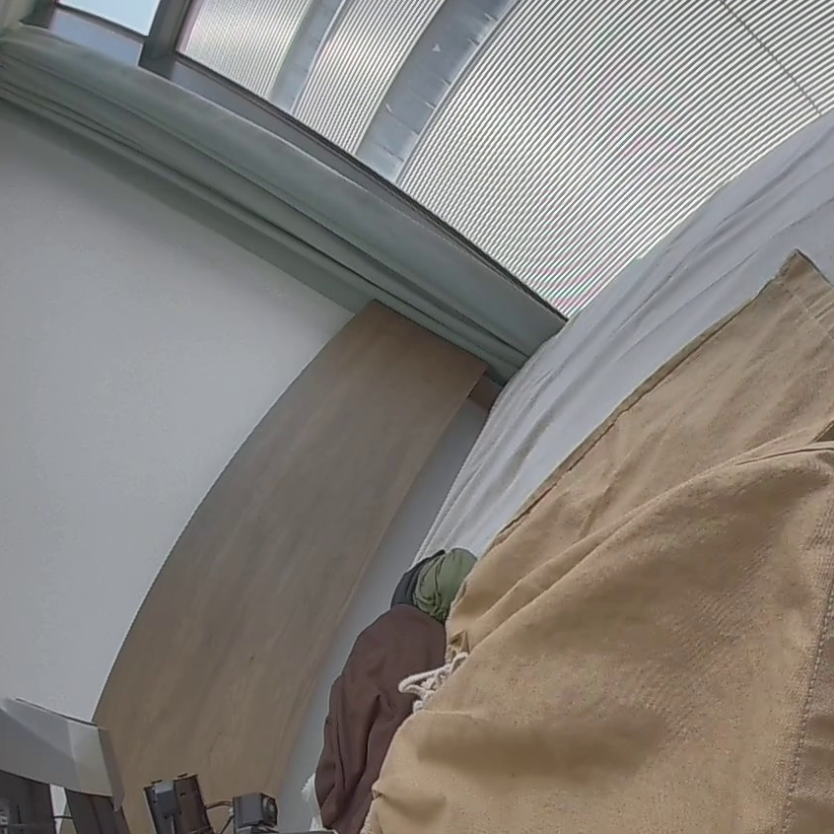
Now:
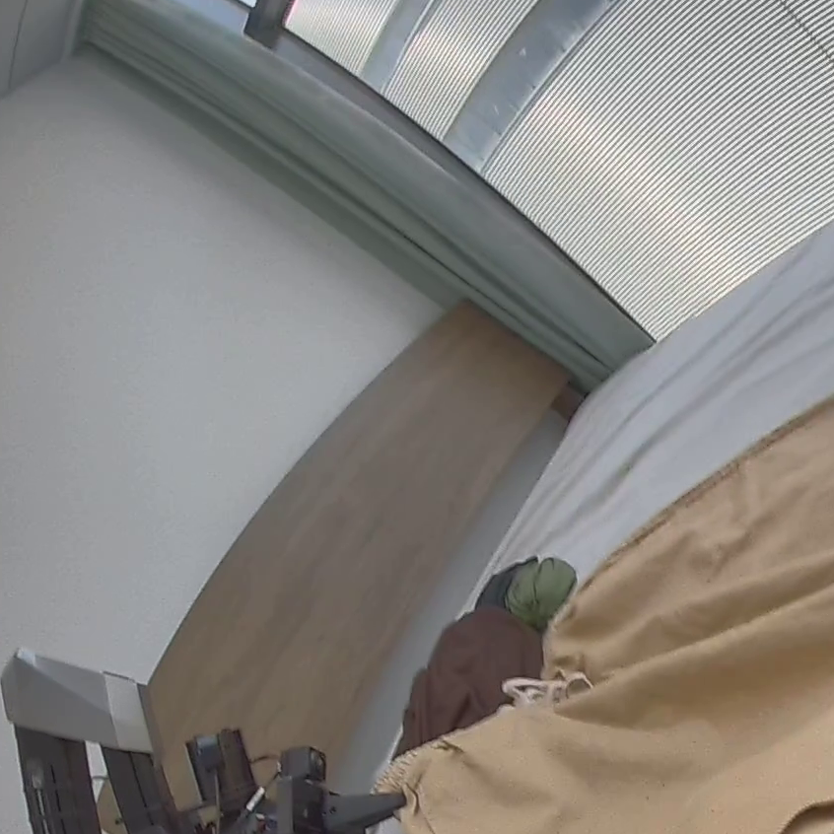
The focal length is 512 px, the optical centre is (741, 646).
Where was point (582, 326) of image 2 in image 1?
[494, 316]
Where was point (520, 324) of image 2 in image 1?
[431, 319]
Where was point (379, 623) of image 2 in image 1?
[309, 636]
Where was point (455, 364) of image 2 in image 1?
[367, 367]
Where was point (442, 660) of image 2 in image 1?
[355, 666]
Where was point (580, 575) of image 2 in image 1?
[476, 559]
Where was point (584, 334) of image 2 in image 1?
[497, 324]
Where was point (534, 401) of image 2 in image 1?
[451, 396]
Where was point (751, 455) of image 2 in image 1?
[623, 415]
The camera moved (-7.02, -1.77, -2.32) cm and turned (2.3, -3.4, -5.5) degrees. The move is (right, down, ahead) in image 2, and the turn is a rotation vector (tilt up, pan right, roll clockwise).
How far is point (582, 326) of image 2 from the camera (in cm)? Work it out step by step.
Same point in image 1: (494, 316)
Lens distortion: too large to triangulate
Depth by eye ≈ 120.9 cm
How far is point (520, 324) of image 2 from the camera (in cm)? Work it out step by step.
Same point in image 1: (431, 319)
Lens distortion: too large to triangulate
Depth by eye ≈ 120.6 cm
